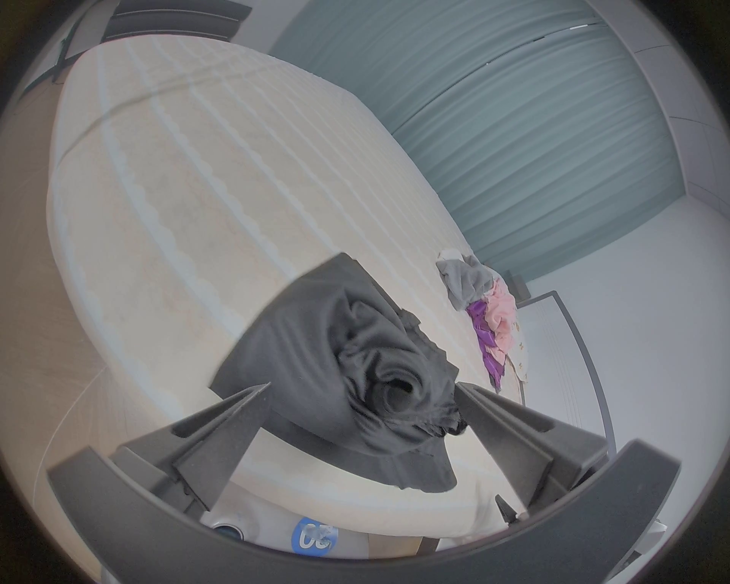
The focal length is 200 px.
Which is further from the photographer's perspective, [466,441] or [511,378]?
[511,378]

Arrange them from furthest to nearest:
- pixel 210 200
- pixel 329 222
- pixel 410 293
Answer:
pixel 410 293 → pixel 329 222 → pixel 210 200

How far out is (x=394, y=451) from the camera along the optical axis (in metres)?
0.16

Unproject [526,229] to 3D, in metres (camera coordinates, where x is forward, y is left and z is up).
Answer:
(1.261, -1.295, 0.510)

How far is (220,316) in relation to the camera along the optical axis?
125mm

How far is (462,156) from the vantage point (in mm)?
1176

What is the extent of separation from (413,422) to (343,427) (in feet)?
0.33

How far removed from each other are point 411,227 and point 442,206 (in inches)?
31.55

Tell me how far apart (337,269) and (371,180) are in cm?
33.4

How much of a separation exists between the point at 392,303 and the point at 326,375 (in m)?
0.16

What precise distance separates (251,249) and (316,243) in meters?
0.08

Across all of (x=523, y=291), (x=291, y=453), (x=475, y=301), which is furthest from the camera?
(x=523, y=291)

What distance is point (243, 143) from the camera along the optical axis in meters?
0.20

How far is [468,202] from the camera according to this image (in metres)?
1.35

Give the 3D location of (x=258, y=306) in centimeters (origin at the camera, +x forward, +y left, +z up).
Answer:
(15.1, 8.8, -1.2)

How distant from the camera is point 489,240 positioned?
1462mm

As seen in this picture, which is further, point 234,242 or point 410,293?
point 410,293

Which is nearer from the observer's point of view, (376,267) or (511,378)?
(376,267)

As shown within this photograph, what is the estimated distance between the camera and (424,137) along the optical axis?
3.935 feet

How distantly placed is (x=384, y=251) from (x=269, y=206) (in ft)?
0.64

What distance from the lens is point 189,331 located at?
0.346ft

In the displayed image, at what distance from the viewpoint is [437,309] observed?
396 mm

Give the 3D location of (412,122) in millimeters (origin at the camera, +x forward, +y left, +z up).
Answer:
(1157, -352, 1270)
